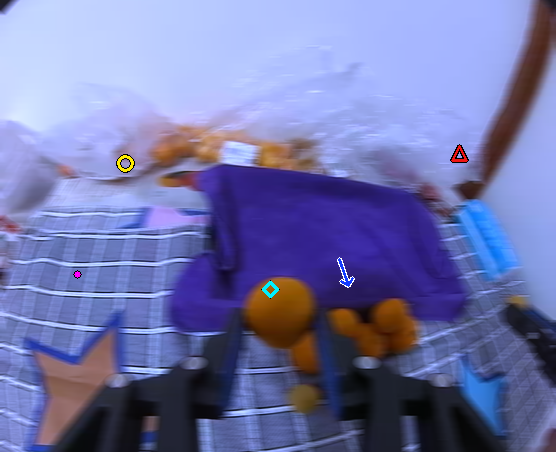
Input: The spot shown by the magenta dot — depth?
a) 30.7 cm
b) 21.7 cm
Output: b
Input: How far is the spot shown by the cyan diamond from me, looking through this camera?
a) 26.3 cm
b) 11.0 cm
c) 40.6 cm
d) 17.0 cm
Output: b
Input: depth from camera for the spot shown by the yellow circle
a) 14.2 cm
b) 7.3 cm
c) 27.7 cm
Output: c
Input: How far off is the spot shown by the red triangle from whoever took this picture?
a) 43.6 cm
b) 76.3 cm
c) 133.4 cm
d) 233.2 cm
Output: a
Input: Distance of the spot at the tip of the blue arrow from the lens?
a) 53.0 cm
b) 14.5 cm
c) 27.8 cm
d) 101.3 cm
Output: c
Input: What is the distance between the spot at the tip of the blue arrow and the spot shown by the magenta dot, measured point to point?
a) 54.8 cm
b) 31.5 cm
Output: b
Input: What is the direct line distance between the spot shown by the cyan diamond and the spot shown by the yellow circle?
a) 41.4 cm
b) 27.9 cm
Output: b
